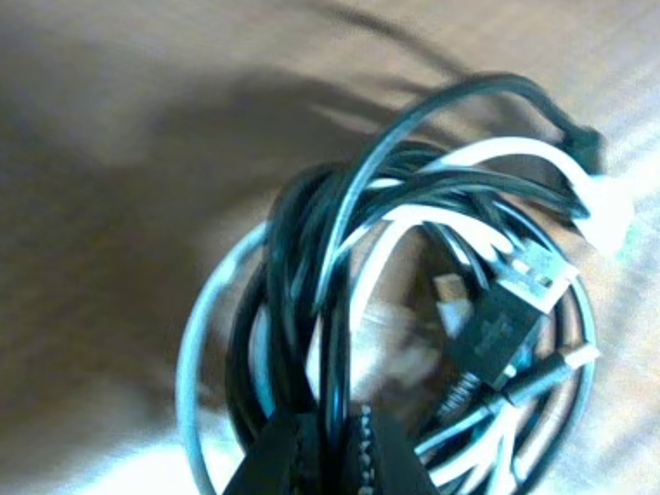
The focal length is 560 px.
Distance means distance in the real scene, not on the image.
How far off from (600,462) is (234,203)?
13.8cm

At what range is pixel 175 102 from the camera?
124 mm

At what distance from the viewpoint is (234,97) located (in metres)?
0.13

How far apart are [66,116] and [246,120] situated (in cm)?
3.8

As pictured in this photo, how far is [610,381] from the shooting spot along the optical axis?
0.575 feet

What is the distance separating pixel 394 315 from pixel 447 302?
1.4 centimetres

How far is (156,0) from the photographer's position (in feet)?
0.40

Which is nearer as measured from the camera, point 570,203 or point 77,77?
point 77,77

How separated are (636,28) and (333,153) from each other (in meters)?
0.12

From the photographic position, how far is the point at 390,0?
0.14 meters

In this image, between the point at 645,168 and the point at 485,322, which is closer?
the point at 485,322

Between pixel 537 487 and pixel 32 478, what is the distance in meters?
0.13

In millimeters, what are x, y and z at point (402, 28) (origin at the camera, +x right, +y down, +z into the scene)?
(19, -57, 145)

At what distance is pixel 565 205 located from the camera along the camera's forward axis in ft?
0.49

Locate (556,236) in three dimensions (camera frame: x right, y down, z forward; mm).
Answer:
(67, -3, 165)

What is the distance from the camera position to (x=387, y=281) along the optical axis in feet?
0.47

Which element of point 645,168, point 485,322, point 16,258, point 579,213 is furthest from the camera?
point 645,168

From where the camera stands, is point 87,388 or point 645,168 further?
point 645,168

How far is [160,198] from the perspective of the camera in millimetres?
123

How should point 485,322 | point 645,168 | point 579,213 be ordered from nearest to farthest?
point 485,322, point 579,213, point 645,168

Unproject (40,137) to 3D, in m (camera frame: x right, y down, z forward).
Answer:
(-0.059, -0.022, 0.114)

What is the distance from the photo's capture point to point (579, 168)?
6.14 inches
